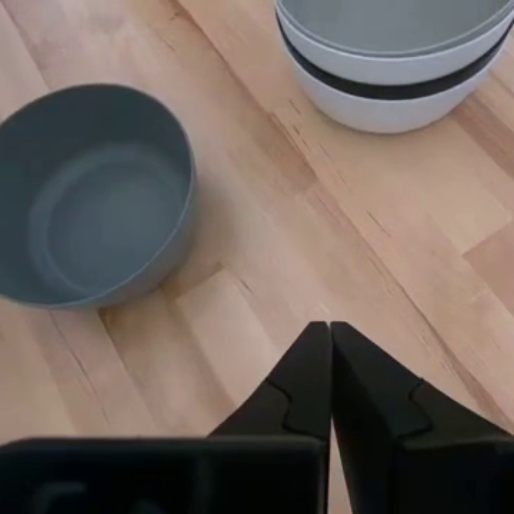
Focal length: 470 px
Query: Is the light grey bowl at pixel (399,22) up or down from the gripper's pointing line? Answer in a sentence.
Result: For pointing at the light grey bowl at pixel (399,22), the required vertical shift in the gripper frame is up.
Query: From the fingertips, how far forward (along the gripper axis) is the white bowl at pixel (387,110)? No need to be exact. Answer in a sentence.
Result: The gripper's remaining advance to be level with the white bowl at pixel (387,110) is 9 inches.
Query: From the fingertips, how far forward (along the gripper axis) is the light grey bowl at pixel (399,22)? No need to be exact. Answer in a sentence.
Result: The gripper's remaining advance to be level with the light grey bowl at pixel (399,22) is 12 inches.
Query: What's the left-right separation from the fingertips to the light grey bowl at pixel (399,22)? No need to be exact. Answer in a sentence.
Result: The side-to-side move that centers the gripper on the light grey bowl at pixel (399,22) is 3 inches to the right.
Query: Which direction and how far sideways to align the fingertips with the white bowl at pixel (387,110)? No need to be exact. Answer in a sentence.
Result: Laterally, the white bowl at pixel (387,110) lies away from the gripper tips by 2 inches to the right.
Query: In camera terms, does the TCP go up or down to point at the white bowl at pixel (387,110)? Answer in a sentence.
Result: In the wrist camera image, pointing straight at the white bowl at pixel (387,110) requires the gripper to move up.
